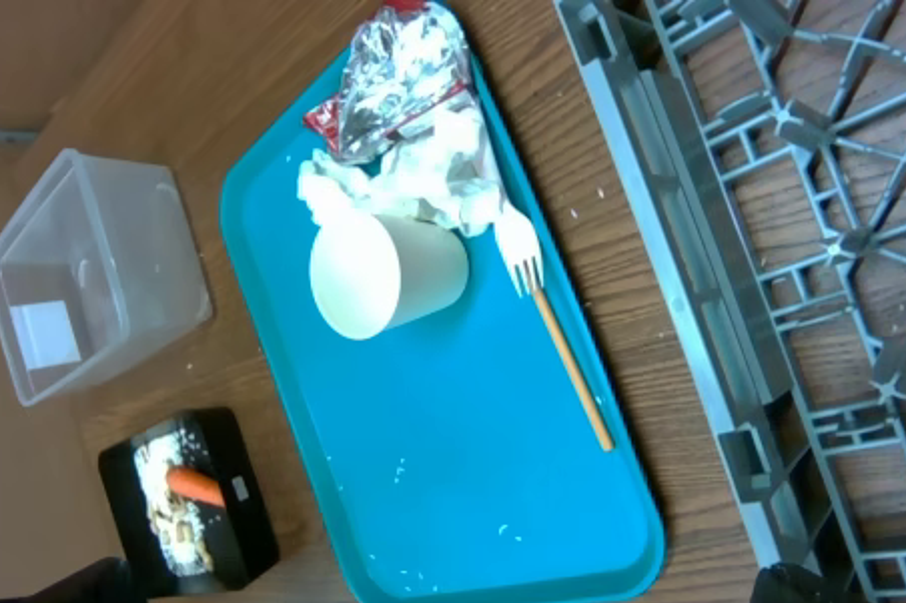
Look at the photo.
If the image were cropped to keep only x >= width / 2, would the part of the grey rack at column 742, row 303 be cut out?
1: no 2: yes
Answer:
1
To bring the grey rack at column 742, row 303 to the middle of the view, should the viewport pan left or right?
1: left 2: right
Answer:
2
